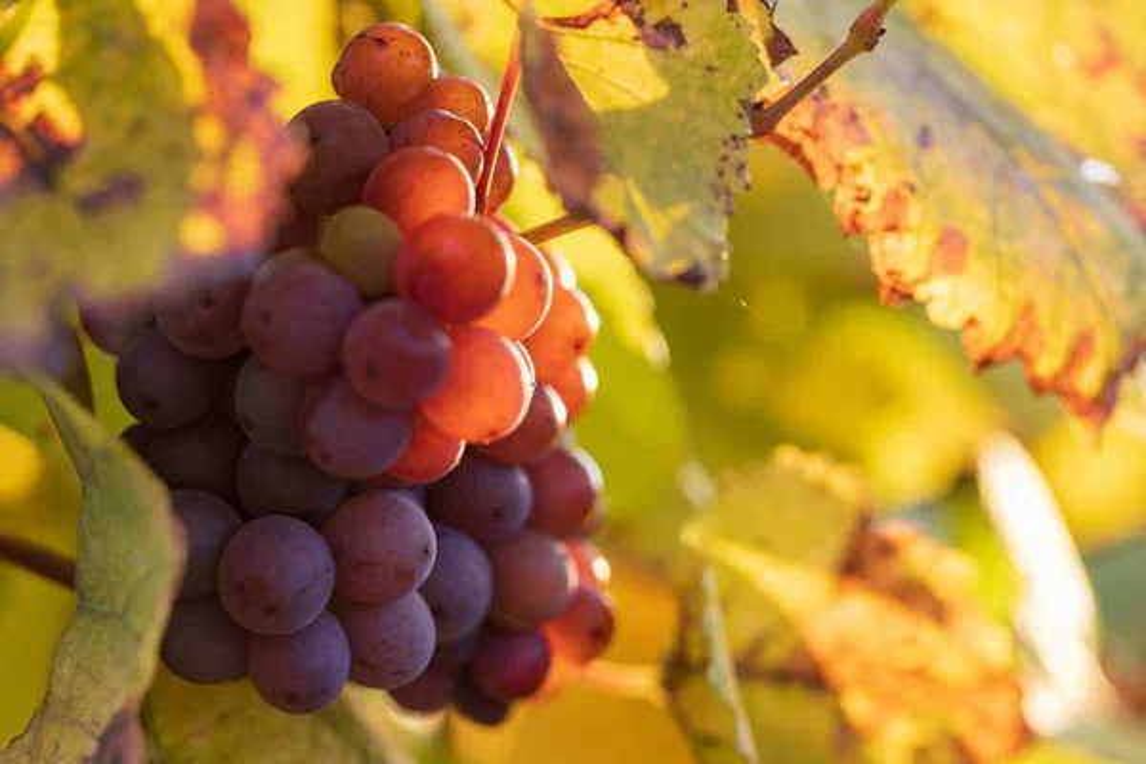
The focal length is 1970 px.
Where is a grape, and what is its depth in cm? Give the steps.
Location: (275, 575)
Edge pixels: (253, 631), (300, 520)
Size in pixels = √((300 − 253)² + (631 − 520)²) = 121 px
Physical size ≈ 1.5 cm
Distance from the camera = focal length × physical size ÷ size in pixels = 1970 × 1.5 ÷ 121 = 24.4 cm
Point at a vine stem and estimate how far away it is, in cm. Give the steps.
Location: (501, 119)
Edge pixels: (478, 212), (520, 27)
Size in pixels = √((520 − 478)² + (212 − 27)²) = 190 px
Physical size ≈ 2.5 cm
Distance from the camera = focal length × physical size ÷ size in pixels = 1970 × 2.5 ÷ 190 = 25.9 cm
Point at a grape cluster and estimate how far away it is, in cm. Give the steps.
Location: (379, 419)
Edge pixels: (373, 29), (402, 705)
Size in pixels = √((402 − 373)² + (705 − 29)²) = 677 px
Physical size ≈ 8.7 cm
Distance from the camera = focal length × physical size ÷ size in pixels = 1970 × 8.7 ÷ 677 = 25.3 cm
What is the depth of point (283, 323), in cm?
23.9
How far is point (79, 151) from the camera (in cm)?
22.1
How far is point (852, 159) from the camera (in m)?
0.296
